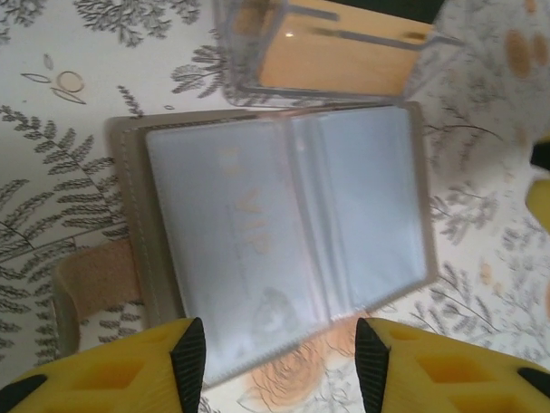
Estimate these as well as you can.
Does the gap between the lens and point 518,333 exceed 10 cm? yes
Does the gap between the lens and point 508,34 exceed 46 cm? no
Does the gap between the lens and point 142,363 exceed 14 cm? no
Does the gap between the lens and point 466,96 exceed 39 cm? no
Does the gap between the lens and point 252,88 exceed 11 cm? yes
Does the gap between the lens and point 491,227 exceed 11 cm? yes
